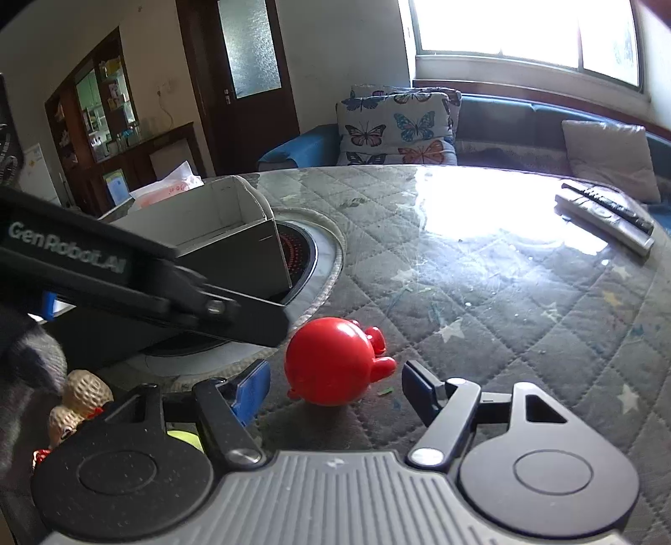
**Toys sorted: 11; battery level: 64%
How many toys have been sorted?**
11 toys have been sorted.

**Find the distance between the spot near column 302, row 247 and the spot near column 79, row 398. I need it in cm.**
26.3

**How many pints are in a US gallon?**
There are 8 pints in a US gallon.

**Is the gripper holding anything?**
No, its jaws are open and not gripping anything.

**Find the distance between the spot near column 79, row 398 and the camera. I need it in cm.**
15.4

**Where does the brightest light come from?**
It comes from the window at the upper right, which looks washed out.

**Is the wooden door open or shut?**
The wooden door looks shut.

